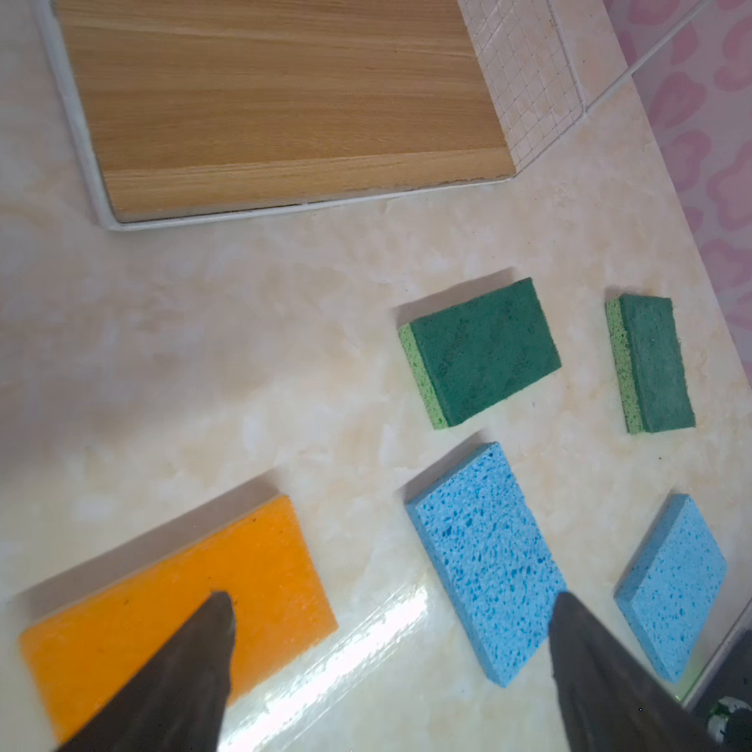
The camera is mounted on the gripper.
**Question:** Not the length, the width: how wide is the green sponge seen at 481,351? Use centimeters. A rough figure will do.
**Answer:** approx. 7 cm

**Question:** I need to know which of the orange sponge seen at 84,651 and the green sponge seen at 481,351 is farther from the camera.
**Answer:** the green sponge

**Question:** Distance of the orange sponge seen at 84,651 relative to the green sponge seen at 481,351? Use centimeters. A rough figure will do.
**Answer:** approx. 25 cm

